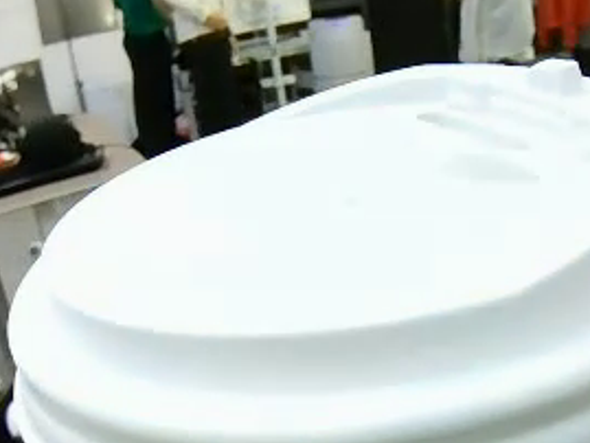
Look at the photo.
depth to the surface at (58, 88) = 6.21 m
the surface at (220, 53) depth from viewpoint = 4.46 m
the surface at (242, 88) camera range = 4.93 m
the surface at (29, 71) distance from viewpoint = 6.09 m
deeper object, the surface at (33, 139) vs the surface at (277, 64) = The surface at (277, 64)
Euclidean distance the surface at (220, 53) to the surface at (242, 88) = 0.50 m
